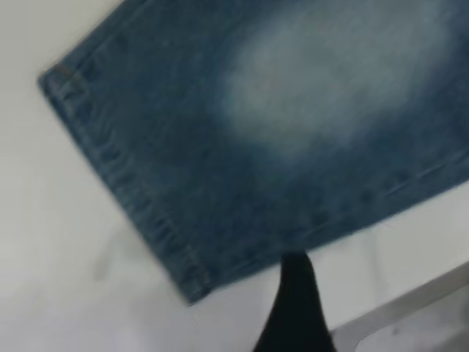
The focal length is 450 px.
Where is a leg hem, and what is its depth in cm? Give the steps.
Position in the image: (133, 198)
Opposite edges: (50, 69), (203, 298)
Size in the image = √((203 − 50)² + (298 − 69)²) = 275 px
Physical size ≈ 17.8 cm
Depth = focal length × physical size ÷ size in the image = 450 × 17.8 ÷ 275 = 29.1 cm
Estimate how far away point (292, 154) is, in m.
0.300
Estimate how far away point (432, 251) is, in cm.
31.5
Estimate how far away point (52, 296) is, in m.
0.301
